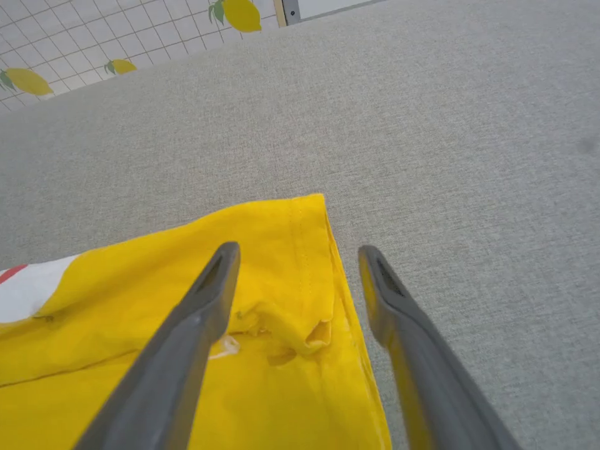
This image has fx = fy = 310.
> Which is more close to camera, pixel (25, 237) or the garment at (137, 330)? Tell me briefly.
It looks like the garment at (137, 330) is nearer.
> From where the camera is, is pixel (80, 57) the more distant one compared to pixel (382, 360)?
Yes
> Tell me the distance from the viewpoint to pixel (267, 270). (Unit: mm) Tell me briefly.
Looks like 156 mm.
